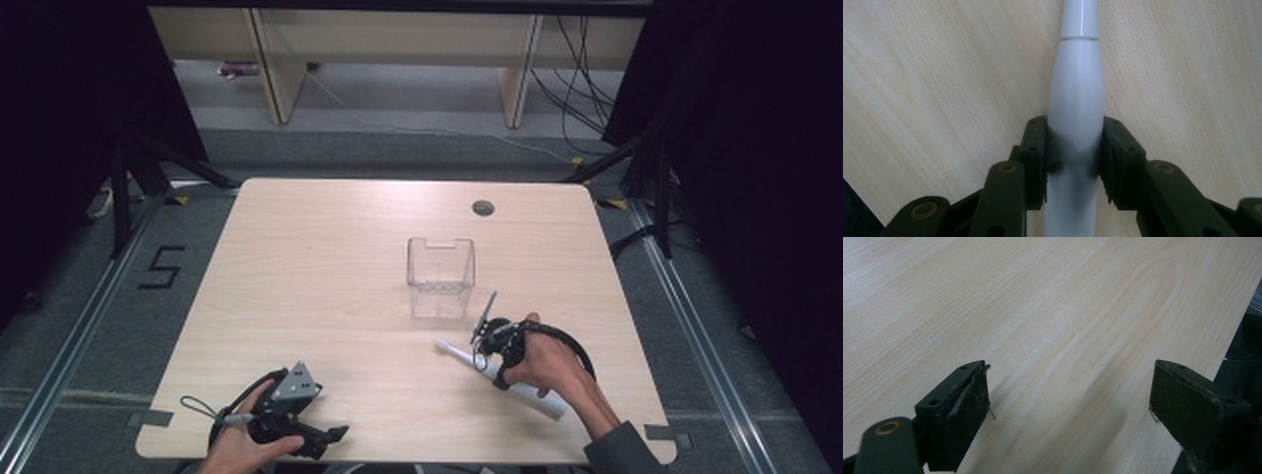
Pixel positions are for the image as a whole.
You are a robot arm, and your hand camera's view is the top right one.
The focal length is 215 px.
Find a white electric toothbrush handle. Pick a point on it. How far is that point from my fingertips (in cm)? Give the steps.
Where the fingertips would meet: pixel (1069, 135), depth ≈ 11.2 cm
White electric toothbrush handle: pixel (1075, 99), depth ≈ 8.1 cm
Forward = object depth − fingertip depth = 8.1 − 11.2 = -3.1 cm
Right of the fingertips ≈ 0.0 cm
Down from the fingertips ≈ -1.6 cm
Distance = √(forward² + right² + down²) = √((-3.1)² + 0.0² + (-1.6)²) = 3.5 cm
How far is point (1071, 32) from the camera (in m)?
0.078
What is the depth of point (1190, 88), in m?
0.106
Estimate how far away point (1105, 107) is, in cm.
10.8
